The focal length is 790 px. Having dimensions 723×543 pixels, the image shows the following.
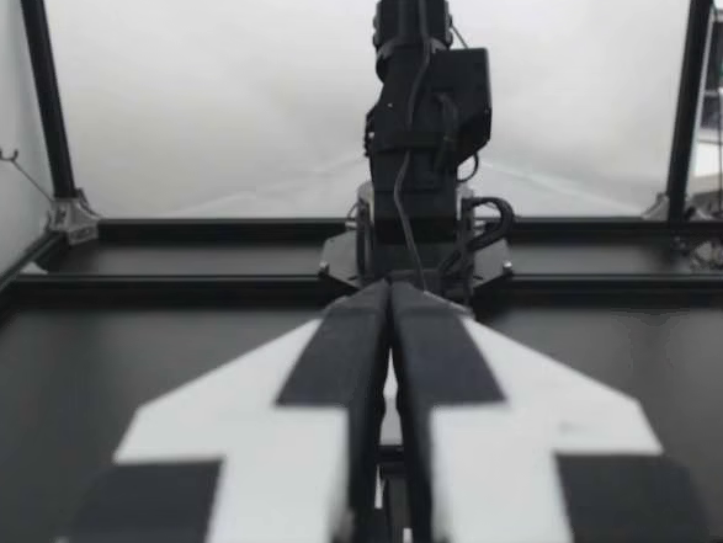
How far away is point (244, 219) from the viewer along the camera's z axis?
37.25 inches

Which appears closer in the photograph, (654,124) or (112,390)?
(112,390)

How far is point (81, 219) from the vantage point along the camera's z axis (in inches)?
37.14

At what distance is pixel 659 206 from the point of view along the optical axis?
0.919 meters

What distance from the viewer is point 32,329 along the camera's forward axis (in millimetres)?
741

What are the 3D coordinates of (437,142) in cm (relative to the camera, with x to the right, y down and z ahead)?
(4.9, -8.3, 50.0)

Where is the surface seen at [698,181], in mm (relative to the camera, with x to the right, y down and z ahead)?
(440, -118, 1006)

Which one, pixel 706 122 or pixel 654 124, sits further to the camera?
pixel 706 122

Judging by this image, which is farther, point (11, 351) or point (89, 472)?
point (11, 351)

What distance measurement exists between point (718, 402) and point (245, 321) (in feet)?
1.350

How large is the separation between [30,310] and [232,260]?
0.688 feet

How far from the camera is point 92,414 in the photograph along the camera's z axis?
609 mm

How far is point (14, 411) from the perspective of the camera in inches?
24.25

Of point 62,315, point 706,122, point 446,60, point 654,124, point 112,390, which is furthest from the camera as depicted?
point 706,122

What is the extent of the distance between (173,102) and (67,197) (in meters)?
0.166

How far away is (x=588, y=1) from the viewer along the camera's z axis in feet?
2.878

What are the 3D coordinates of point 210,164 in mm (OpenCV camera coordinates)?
(-189, -134, 991)

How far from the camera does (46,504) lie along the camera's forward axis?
517 millimetres

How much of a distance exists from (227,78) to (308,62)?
0.099 meters

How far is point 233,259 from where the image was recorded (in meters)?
0.878

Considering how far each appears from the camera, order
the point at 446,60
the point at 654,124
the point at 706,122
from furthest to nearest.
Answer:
the point at 706,122, the point at 654,124, the point at 446,60

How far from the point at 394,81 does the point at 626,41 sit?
0.491m

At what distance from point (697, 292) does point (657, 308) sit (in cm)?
5.5
